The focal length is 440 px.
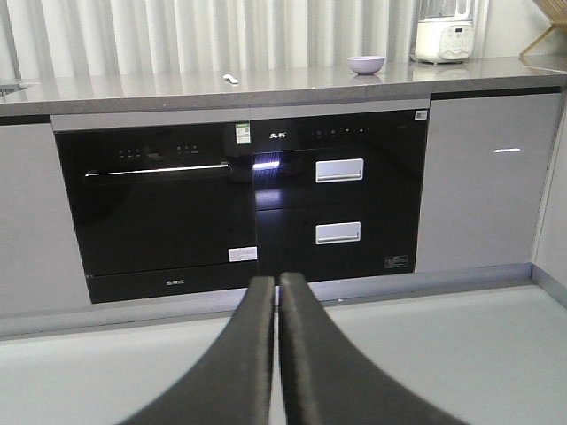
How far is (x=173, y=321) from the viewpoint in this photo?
1.603m

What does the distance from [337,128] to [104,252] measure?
0.863 meters

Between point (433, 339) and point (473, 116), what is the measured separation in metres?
0.749

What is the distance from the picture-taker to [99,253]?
1459 millimetres

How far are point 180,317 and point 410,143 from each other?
101.9 centimetres

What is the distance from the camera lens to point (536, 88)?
144.3 cm

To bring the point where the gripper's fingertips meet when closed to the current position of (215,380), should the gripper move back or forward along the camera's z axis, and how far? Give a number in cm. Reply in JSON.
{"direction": "back", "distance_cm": 5.0}

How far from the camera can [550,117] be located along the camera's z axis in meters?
1.483

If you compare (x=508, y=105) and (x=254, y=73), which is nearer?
(x=508, y=105)

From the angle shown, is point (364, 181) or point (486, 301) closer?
point (364, 181)

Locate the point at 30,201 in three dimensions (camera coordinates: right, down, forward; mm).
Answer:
(-744, 20, 1359)

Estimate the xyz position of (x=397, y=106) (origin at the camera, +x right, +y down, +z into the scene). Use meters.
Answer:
(0.396, -0.282, 1.411)

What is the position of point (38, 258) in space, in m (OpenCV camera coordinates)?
(-0.760, 0.205, 1.435)

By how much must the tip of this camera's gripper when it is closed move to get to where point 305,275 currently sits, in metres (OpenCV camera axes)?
(0.116, 0.269, 1.497)

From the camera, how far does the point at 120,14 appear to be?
1.812 meters

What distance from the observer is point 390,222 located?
1.574m

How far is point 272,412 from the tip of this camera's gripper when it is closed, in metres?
1.233

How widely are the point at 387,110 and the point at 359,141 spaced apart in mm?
131

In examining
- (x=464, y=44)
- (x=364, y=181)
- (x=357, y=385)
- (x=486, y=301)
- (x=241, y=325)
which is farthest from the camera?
(x=464, y=44)

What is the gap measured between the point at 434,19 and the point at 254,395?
1.975 m

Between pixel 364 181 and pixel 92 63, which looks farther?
pixel 92 63

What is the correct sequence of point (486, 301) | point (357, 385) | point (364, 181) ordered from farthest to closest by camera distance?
point (486, 301) > point (364, 181) > point (357, 385)

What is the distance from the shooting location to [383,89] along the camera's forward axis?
137.5 centimetres

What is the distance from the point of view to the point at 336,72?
170.7cm

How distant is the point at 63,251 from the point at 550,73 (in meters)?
1.688

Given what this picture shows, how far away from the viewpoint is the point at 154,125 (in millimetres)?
1333

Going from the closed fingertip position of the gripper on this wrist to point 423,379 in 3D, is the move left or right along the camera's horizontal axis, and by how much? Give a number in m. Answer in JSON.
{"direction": "right", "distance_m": 0.439}
